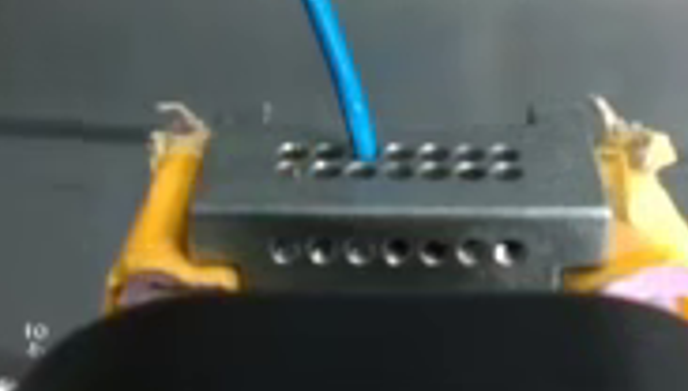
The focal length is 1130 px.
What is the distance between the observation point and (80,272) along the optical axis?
0.958ft

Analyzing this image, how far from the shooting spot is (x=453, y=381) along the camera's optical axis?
8.1 cm

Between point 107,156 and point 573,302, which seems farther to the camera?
point 107,156

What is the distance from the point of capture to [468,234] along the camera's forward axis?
112 mm

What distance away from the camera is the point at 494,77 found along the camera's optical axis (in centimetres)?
23.9

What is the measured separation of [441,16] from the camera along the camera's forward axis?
0.24 m

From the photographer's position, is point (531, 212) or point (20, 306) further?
point (20, 306)

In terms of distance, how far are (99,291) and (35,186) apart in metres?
0.03

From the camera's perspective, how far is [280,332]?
0.281 ft

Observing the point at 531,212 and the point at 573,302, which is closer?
the point at 573,302

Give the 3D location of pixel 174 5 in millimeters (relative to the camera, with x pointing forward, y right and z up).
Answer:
(267, -40, 45)

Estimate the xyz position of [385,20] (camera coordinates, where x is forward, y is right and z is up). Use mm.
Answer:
(247, 9, 38)

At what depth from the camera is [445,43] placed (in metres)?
0.24

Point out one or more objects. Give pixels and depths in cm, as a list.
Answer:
- dark grey connector (392, 208): 11.2 cm

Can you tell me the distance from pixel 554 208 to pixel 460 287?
0.042 feet

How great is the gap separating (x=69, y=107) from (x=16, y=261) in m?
0.04

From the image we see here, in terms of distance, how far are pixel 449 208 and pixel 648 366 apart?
34 millimetres

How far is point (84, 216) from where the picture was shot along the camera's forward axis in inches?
11.35
